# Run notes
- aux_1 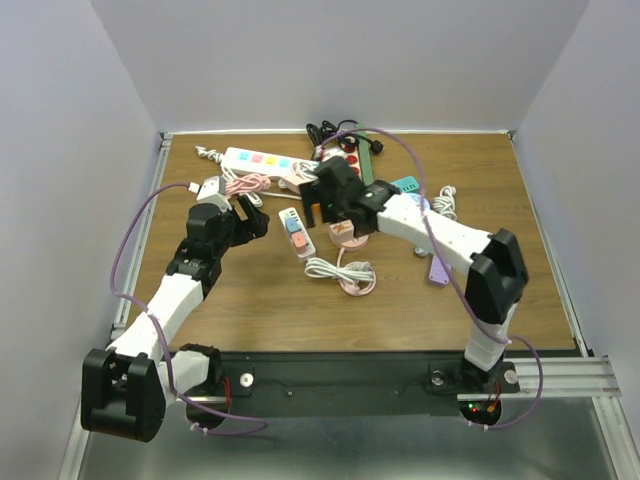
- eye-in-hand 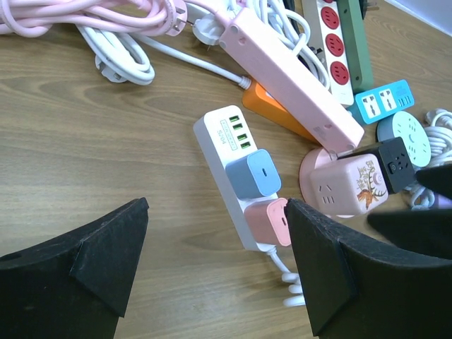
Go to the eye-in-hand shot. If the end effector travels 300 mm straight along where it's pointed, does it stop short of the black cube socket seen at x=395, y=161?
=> no
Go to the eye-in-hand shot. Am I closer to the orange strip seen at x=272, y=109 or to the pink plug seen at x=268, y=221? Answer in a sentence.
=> The hand is nearer to either the orange strip seen at x=272, y=109 or the pink plug seen at x=268, y=221, and that one is the pink plug.
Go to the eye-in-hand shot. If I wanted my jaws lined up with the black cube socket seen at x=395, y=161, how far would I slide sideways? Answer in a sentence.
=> The left-right offset of the black cube socket seen at x=395, y=161 with respect to the end effector is 204 mm right.
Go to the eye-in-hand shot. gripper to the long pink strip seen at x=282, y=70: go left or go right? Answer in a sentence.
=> To reach the long pink strip seen at x=282, y=70, the hand has to go right.
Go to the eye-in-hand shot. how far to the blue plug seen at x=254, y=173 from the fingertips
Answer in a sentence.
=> The gap between the jaw tips and the blue plug seen at x=254, y=173 is about 104 mm.
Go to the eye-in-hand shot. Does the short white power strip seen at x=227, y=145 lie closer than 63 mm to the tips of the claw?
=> no
